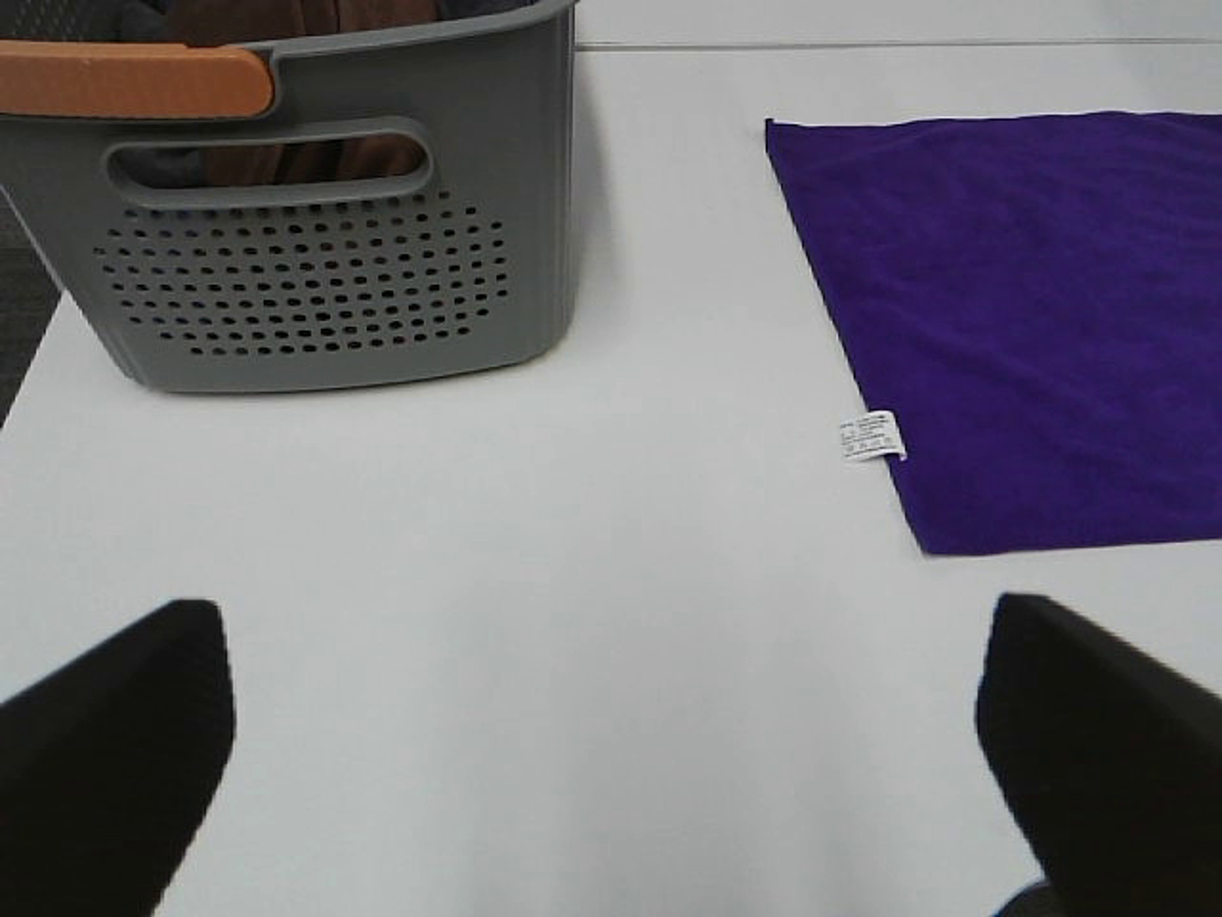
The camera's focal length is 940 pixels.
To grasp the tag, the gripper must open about 27 mm.
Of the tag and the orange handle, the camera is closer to the orange handle.
